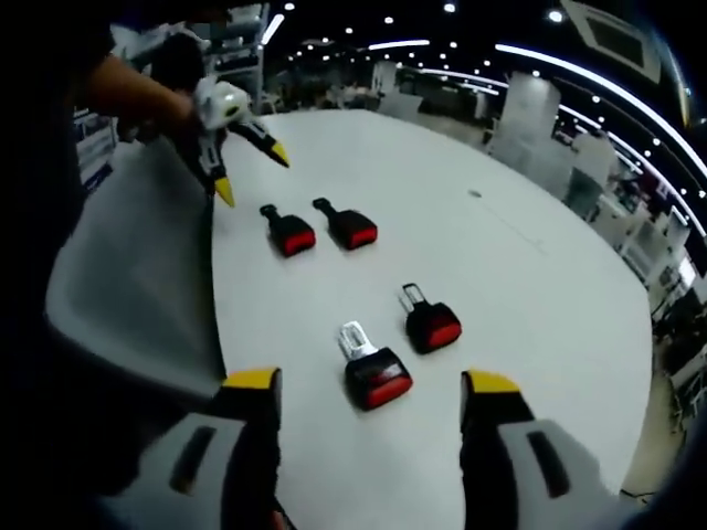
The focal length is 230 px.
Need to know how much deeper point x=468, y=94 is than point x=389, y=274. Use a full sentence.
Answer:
Along the optical axis, point x=468, y=94 is offset behind point x=389, y=274 by 273.0 cm.
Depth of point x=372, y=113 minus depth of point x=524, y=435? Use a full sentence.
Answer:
Point x=372, y=113 sits deeper in the scene than point x=524, y=435, by 148.6 cm.
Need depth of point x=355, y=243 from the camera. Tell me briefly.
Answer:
Looking through the camera, point x=355, y=243 is about 32.0 cm away.
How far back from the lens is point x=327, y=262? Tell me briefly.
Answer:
The camera depth at point x=327, y=262 is 31.0 cm.
